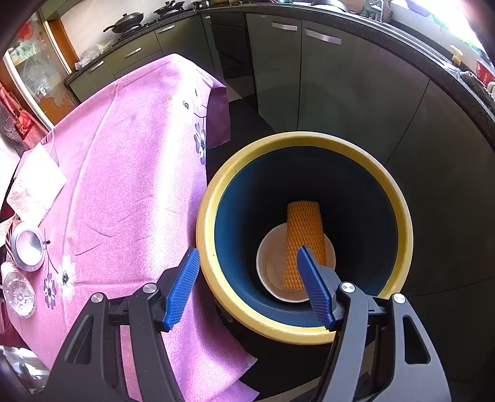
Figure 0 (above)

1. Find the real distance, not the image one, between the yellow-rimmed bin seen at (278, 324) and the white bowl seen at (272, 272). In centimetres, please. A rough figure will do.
15
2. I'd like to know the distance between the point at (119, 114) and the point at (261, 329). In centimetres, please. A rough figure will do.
35
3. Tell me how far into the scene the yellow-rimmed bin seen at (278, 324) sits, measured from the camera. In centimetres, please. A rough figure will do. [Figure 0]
13
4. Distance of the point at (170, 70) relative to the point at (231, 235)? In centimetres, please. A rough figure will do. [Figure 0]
31
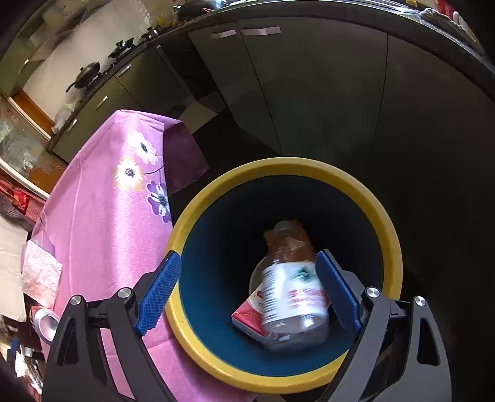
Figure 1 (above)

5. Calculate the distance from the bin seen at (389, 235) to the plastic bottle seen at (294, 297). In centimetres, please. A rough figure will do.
11
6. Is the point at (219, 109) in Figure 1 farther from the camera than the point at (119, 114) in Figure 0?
yes
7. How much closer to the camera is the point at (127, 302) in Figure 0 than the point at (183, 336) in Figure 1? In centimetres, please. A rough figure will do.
8
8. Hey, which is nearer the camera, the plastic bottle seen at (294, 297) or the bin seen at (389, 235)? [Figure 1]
bin
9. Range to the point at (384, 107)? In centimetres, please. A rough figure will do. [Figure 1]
25
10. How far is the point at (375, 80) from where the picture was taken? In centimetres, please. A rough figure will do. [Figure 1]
22
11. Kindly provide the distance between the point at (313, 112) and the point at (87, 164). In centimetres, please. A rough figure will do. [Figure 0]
66
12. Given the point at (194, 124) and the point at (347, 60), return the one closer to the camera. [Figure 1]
point at (347, 60)
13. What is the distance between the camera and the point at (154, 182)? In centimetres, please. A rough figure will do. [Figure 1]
27
